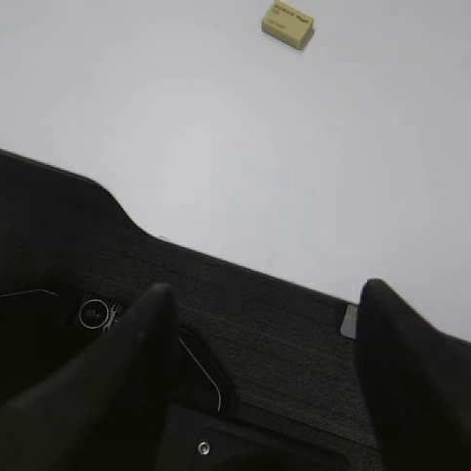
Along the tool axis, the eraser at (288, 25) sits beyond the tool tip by 26.5 cm.
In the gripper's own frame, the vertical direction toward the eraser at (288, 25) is up.
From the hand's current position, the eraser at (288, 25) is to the right.
